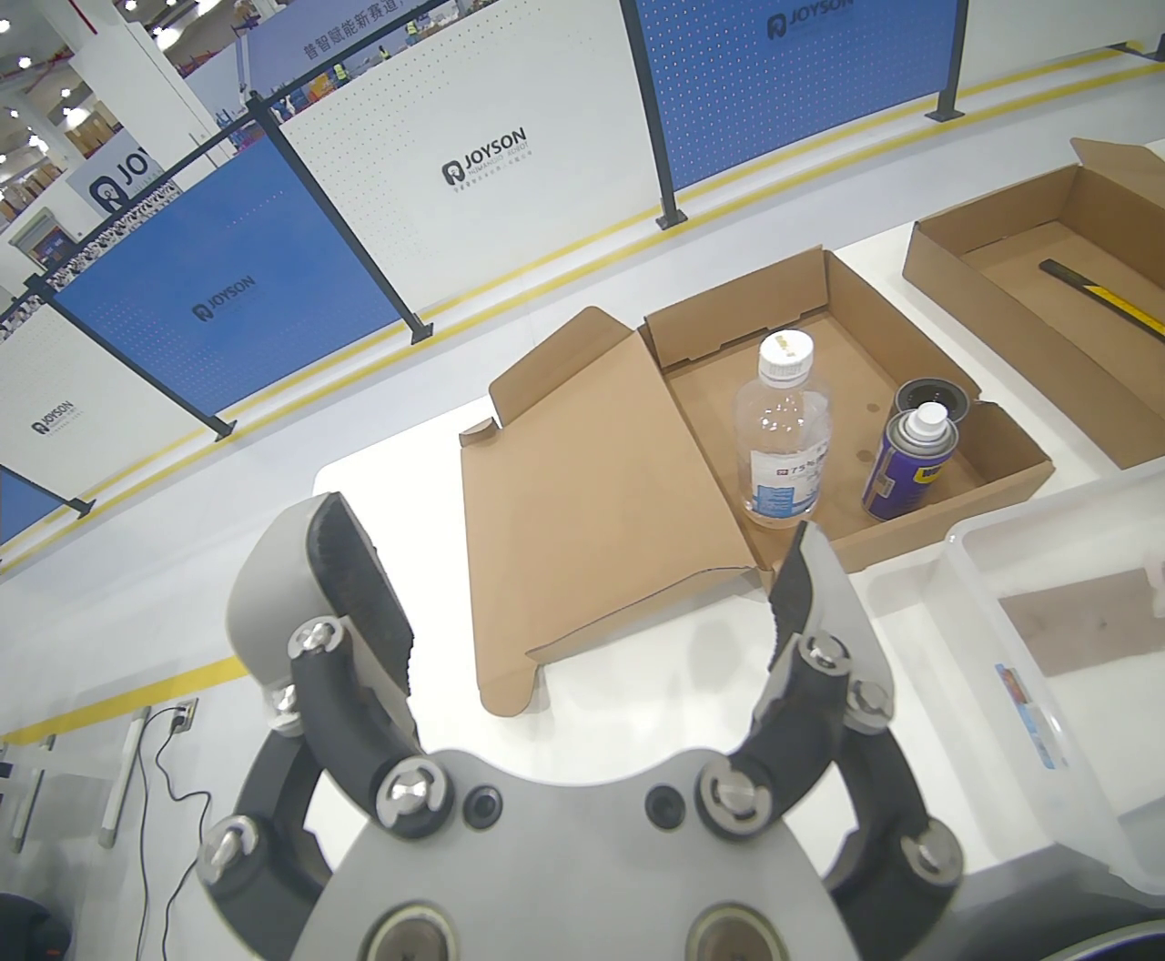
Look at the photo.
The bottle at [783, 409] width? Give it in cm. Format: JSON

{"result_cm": 6}

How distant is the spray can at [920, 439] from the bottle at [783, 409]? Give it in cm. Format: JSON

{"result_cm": 10}

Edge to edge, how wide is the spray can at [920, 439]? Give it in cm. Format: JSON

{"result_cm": 4}

